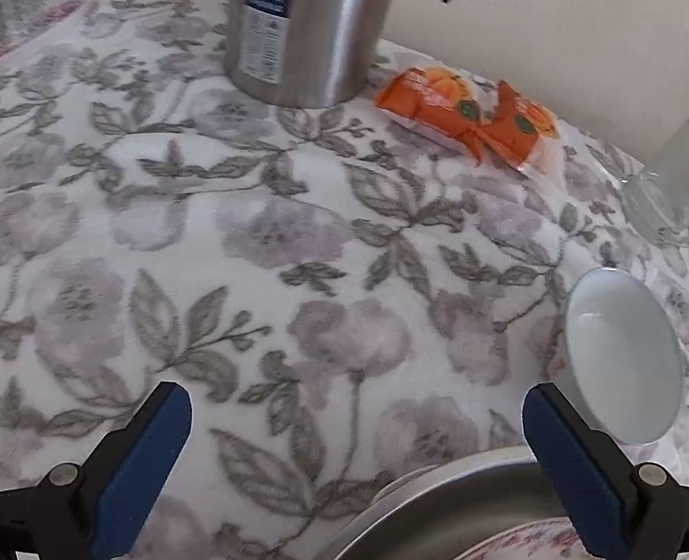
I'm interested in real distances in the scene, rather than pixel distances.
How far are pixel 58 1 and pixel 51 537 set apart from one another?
49.1 centimetres

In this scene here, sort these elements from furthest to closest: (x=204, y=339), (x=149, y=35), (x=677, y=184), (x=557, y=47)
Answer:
1. (x=557, y=47)
2. (x=149, y=35)
3. (x=677, y=184)
4. (x=204, y=339)

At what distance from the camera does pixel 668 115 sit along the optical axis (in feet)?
1.218

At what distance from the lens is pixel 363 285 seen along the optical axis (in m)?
0.246

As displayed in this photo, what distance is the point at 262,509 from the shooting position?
0.178 metres

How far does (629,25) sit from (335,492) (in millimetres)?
498

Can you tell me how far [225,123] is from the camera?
28.3 cm

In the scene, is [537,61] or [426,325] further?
[537,61]

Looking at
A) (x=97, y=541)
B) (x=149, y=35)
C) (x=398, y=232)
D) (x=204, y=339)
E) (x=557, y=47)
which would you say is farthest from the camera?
(x=557, y=47)

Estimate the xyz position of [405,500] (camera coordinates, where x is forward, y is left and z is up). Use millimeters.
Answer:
(148, -24, -87)

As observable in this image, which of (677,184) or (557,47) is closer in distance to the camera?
(677,184)

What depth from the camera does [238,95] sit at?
0.301 metres

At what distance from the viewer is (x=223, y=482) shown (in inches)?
7.11

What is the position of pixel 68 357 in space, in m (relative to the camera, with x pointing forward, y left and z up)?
(0.187, 0.148, -0.042)

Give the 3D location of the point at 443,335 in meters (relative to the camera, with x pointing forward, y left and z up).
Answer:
(0.242, -0.059, -0.033)

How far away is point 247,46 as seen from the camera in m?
0.267

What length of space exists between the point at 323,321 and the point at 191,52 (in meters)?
0.272

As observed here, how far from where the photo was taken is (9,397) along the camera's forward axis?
0.168m

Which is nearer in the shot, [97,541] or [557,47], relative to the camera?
[97,541]

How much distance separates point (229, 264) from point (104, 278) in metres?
0.075

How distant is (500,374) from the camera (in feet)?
0.780

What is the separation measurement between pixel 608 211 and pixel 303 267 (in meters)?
0.293

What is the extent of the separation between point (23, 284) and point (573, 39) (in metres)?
0.529
